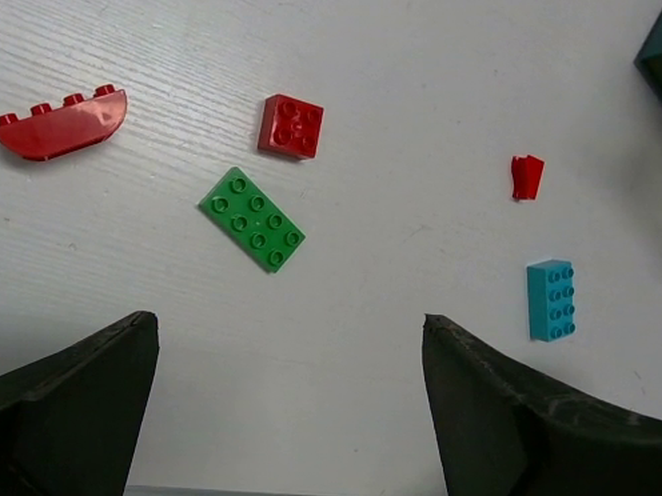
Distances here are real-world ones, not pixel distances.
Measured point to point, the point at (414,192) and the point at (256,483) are 231mm apart.
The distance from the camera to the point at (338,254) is 360mm.
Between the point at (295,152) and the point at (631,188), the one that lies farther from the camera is the point at (631,188).
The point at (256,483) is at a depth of 344mm.
